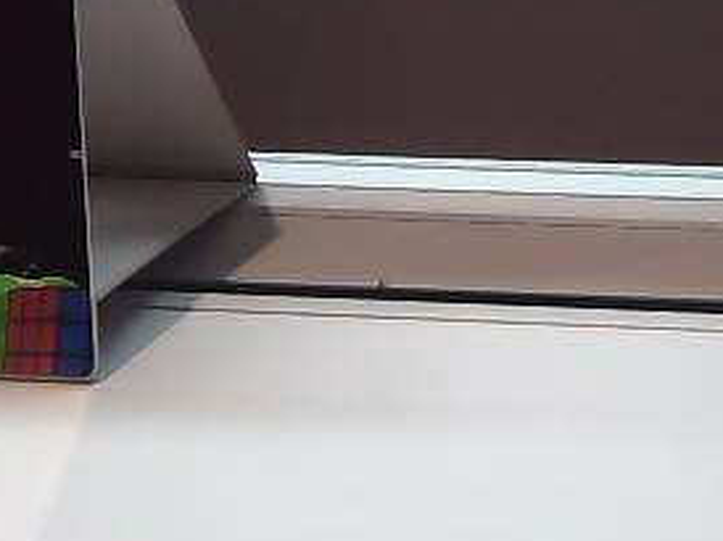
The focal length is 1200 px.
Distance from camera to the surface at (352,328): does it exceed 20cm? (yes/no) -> yes
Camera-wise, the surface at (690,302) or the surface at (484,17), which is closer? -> the surface at (690,302)
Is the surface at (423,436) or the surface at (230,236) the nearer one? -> the surface at (423,436)
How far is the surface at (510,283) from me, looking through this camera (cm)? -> about 53.9cm
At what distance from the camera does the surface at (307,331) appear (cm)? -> about 51.0cm
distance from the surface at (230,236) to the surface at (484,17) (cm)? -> about 16.5cm
